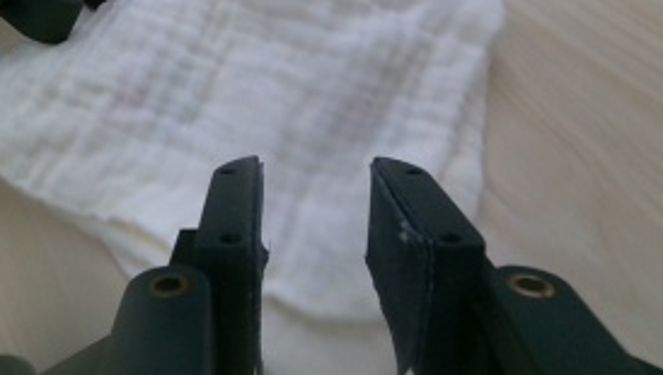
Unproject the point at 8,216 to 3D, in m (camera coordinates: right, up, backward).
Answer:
(-0.110, -0.010, -0.168)

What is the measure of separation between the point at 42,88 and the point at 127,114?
31mm

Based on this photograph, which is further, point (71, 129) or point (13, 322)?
point (71, 129)

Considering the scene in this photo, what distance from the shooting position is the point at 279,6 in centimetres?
19.4

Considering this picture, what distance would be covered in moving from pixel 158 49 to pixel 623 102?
0.506ft

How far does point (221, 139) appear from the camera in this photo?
0.175 metres

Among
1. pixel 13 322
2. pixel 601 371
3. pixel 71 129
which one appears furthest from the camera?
pixel 71 129

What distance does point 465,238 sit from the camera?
0.076m

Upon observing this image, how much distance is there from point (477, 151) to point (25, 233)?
0.487 feet

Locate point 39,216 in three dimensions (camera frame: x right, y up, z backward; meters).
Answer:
(-0.098, -0.010, -0.167)

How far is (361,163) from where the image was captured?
169mm

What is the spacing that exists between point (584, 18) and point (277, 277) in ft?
0.459

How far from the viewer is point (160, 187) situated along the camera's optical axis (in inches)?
6.61

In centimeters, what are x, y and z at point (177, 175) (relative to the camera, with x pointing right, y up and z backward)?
(-5.1, 0.4, -17.0)

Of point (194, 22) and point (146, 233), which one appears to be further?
point (194, 22)

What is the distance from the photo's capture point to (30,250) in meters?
0.161

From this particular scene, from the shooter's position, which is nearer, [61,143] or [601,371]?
[601,371]

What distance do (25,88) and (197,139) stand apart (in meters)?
0.064

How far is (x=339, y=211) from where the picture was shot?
0.529 ft

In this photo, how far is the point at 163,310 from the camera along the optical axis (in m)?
0.060

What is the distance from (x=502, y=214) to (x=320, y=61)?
3.07 inches

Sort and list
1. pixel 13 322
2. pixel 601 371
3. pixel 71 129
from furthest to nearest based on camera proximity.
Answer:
pixel 71 129
pixel 13 322
pixel 601 371

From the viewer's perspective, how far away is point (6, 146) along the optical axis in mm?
167
